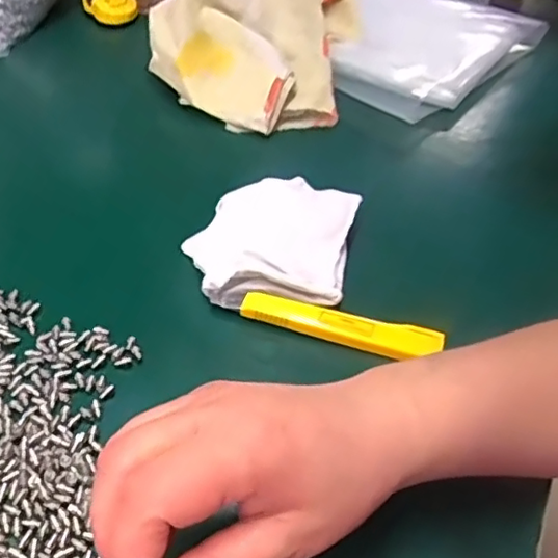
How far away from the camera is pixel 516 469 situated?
0.293 m

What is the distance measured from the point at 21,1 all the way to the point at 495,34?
1.381 ft

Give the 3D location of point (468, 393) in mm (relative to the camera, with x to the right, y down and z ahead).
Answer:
(74, 48, 266)

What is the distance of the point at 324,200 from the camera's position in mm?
433

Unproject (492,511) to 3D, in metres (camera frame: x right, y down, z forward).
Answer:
(0.098, 0.111, 0.306)

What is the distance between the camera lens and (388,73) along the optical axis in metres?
0.562

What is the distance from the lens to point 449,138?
1.776 ft

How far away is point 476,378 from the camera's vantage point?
0.900 feet

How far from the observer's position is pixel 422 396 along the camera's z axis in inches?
10.20

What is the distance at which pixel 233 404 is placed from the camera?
215 mm

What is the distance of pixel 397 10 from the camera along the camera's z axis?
0.632 metres

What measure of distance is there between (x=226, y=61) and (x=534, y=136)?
0.845 ft

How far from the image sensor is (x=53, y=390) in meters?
0.333

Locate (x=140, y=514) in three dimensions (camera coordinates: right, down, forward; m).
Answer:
(-0.043, 0.074, 0.185)

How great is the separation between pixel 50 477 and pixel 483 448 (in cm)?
20.0

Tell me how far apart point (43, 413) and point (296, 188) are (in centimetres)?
22.3
